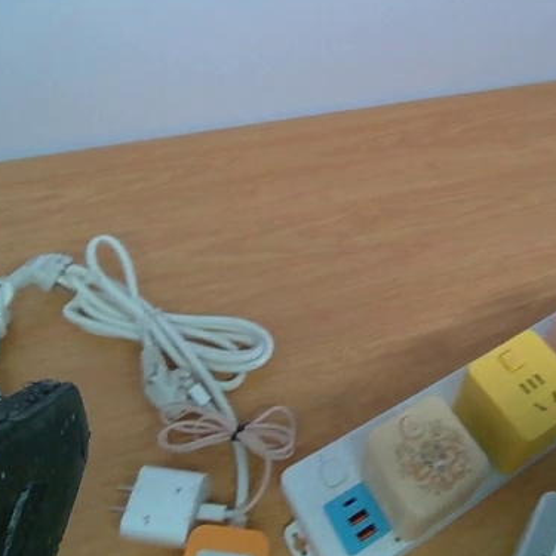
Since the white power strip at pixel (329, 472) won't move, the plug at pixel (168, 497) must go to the right in the image to meet it.
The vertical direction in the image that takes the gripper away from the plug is up.
